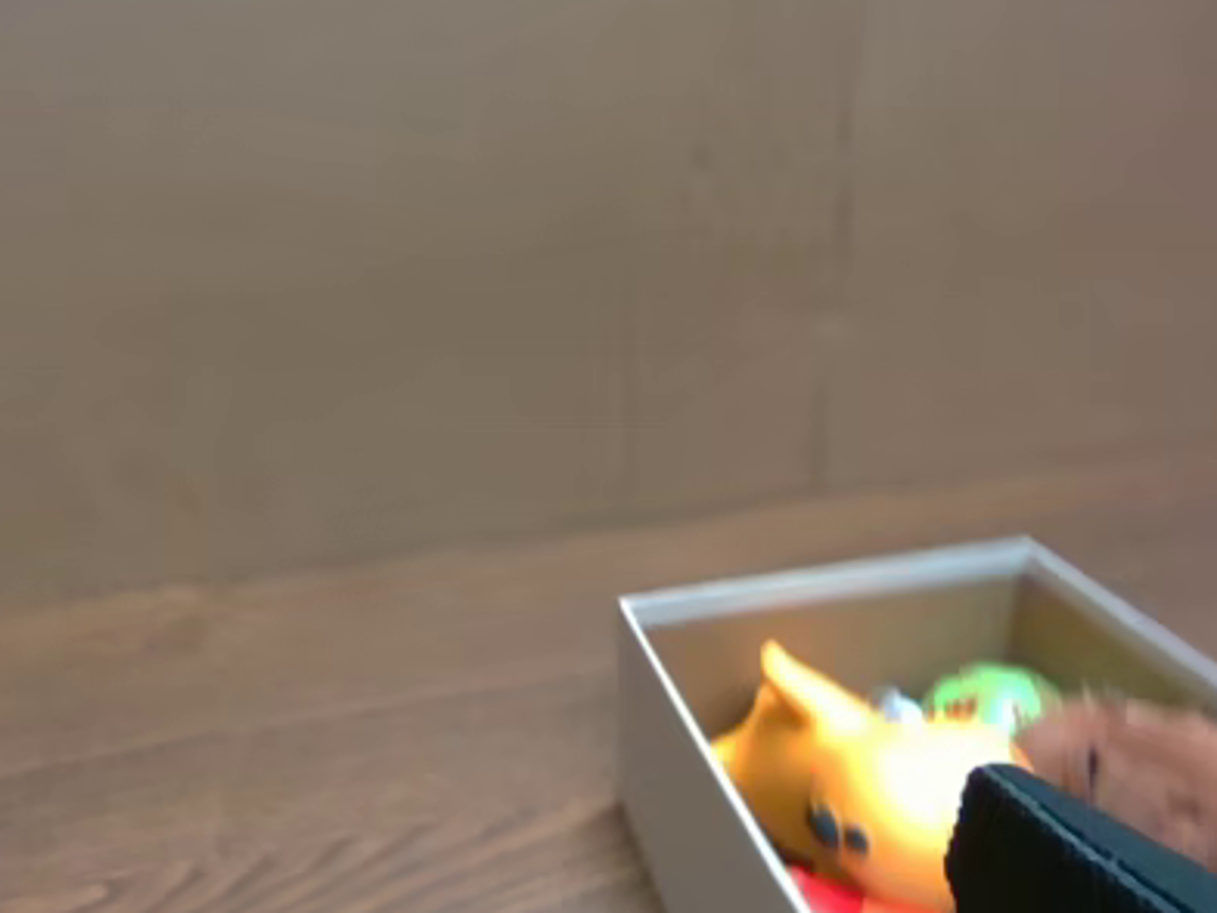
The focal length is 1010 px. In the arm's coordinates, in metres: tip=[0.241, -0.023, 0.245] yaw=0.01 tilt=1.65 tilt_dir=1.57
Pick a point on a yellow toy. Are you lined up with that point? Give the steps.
Yellow toy: pixel (846, 777)
Where the gripper would land, going straight down: below the image
Gap right in the image ≈ 0.119 m
Gap up in the image ≈ 0.187 m
Image right, in the arm's axes = (cos(yaw), sin(yaw)) = (cos(0.01), sin(0.01)) = (1.000, 0.010)
Image up, in the arm's axes = (-sin(yaw), cos(yaw)) = (-0.010, 1.000)
Move = gap right × image right + gap up × image up = 0.119 × (1.000, 0.010) + 0.187 × (-0.010, 1.000) = (0.117, 0.188) m
Goal = tip + move = (0.241, -0.023) + (0.117, 0.188) = (0.358, 0.165) m
Distance to move = √(0.117² + 0.188²) = 0.221 m
Lined up (within 0.02 m)? 0.221 ≥ 0.02, so no
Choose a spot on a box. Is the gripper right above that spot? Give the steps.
Box: pixel (886, 619)
Where the gripper would land, going straight down: below the image
Gap right in the image ≈ 0.175 m
Gap up in the image ≈ 0.296 m
Image right, in the arm's axes = (cos(yaw), sin(yaw)) = (cos(0.01), sin(0.01)) = (1.000, 0.010)
Image up, in the arm's axes = (-sin(yaw), cos(yaw)) = (-0.010, 1.000)
Move = gap right × image right + gap up × image up = 0.175 × (1.000, 0.010) + 0.296 × (-0.010, 1.000) = (0.172, 0.298) m
Goal = tip + move = (0.241, -0.023) + (0.172, 0.298) = (0.413, 0.275) m
Distance to move = √(0.172² + 0.298²) = 0.344 m
Lined up (within 0.02 m)? 0.344 ≥ 0.02, so no
